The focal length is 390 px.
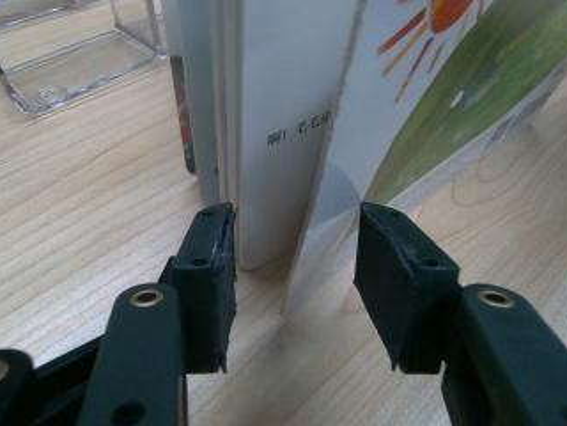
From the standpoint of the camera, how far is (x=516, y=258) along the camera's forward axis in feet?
0.51

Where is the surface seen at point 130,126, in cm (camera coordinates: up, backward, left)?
(4.3, -18.6, 7.6)

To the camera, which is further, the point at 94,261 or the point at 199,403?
the point at 94,261

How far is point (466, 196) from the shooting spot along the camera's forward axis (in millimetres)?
175

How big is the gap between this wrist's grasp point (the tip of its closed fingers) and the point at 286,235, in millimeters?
26

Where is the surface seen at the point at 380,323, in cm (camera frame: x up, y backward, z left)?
(-2.4, -8.5, -2.1)

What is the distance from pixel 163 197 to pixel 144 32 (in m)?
0.12

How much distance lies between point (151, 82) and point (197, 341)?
0.583ft

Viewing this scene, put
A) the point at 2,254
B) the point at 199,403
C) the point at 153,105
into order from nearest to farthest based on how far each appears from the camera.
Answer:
the point at 199,403, the point at 2,254, the point at 153,105

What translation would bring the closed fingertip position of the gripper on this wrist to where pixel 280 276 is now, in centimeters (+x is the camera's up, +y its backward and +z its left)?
(-1.5, -2.7, 0.3)

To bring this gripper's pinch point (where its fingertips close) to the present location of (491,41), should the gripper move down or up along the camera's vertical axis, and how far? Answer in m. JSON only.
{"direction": "up", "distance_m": 0.056}

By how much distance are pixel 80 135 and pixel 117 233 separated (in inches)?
2.54

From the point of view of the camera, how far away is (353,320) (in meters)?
0.13

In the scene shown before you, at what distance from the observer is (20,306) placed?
0.12 metres

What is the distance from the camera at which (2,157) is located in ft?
0.54

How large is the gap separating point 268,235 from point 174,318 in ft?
0.24

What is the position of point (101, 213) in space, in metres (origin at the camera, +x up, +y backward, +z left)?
(0.000, -0.151, 0.074)

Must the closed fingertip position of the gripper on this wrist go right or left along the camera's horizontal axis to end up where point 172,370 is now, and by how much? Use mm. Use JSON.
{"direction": "left", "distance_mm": 17}

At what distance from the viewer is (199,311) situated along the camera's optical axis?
0.07 m

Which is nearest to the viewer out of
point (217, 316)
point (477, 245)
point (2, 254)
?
point (217, 316)

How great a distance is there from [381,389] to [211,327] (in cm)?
7.2

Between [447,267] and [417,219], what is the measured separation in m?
0.10

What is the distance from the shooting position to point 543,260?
0.512ft

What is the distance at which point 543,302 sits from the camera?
144 mm

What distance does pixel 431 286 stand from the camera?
71mm

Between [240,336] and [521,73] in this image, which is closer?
[240,336]

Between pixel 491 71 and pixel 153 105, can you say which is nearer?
pixel 491 71
